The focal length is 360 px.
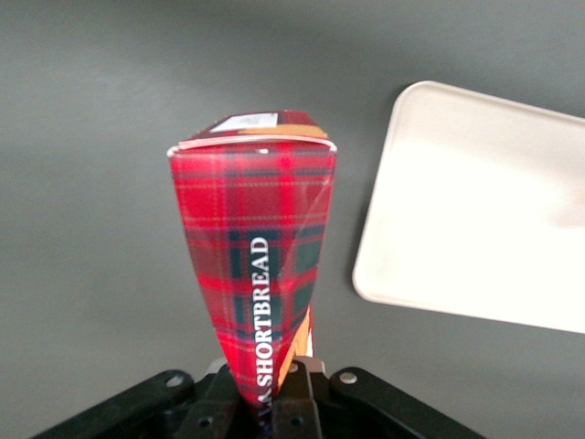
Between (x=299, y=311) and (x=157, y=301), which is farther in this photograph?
(x=157, y=301)

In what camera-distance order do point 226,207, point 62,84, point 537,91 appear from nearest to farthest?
point 226,207
point 62,84
point 537,91

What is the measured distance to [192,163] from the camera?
0.076 m

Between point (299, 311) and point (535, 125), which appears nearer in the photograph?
point (299, 311)

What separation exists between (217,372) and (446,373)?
463mm

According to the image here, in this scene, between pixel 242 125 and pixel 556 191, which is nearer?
pixel 242 125

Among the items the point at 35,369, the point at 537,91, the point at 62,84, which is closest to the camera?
the point at 62,84

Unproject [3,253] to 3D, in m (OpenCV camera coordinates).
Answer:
(-0.335, 0.034, 0.405)

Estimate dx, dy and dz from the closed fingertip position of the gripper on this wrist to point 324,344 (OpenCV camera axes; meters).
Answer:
(0.050, 0.105, 0.301)

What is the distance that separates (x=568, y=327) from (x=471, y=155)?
0.289 meters

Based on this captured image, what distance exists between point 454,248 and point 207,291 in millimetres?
423

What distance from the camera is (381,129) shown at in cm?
40.8

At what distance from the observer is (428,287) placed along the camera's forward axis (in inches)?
17.96

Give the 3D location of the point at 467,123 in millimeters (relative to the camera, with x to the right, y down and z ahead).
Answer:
(202, -118, 413)

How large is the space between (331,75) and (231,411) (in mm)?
372

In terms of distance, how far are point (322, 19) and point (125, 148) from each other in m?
0.255

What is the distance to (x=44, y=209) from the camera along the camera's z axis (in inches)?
15.64

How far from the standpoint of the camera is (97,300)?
427mm

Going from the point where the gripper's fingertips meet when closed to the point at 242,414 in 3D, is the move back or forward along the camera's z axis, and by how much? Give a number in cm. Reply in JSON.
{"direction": "back", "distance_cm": 6.9}

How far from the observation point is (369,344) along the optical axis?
1.544 ft

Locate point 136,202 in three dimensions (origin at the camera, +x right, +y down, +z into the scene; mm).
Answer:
(-181, -25, 404)

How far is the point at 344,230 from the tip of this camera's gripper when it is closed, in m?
0.281

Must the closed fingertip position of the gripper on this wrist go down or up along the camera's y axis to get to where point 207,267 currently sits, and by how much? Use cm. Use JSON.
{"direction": "up", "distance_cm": 4.2}

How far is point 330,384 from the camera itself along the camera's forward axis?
0.109 meters

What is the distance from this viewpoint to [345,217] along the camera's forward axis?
1.405 ft

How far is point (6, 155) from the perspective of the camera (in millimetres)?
381

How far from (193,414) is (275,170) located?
0.209 ft
